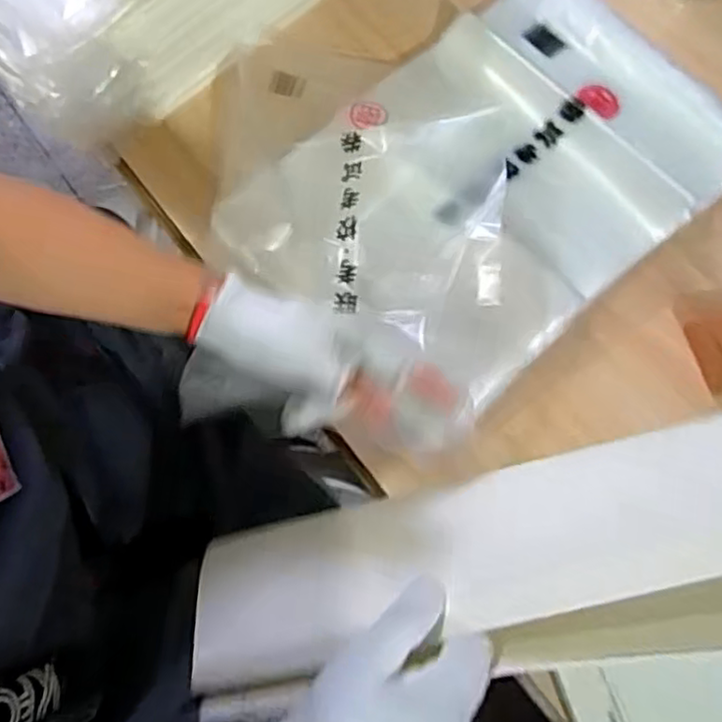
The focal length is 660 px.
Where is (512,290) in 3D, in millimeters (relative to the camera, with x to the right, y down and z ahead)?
(121, -64, 590)

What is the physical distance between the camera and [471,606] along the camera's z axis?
1.343 ft

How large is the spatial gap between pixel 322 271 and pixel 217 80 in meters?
0.252

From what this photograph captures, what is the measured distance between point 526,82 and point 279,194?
0.884ft

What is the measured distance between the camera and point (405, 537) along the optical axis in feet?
1.481

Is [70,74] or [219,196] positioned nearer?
[70,74]

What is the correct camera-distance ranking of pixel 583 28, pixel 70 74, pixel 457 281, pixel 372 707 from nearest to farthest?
pixel 372 707, pixel 70 74, pixel 457 281, pixel 583 28

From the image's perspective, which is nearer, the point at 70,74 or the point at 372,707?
the point at 372,707

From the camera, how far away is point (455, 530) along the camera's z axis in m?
0.442

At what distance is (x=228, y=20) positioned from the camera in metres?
0.595

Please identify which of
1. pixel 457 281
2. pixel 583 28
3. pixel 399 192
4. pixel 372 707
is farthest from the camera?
pixel 583 28

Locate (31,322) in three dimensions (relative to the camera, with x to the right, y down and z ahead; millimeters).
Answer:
(-281, -33, 517)

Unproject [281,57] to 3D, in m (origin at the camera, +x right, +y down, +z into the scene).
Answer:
(-0.085, -0.319, 0.655)

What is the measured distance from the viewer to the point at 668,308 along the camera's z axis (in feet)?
2.182

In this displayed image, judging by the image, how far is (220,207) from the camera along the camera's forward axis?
1.930 feet

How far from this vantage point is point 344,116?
63.1 cm

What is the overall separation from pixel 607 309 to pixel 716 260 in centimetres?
12.0

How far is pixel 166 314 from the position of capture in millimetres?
408

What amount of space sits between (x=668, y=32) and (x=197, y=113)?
51.1 cm

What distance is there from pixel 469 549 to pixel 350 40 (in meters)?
0.522

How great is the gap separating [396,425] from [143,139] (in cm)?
36.1

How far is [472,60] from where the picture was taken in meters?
0.666

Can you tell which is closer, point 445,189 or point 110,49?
point 110,49
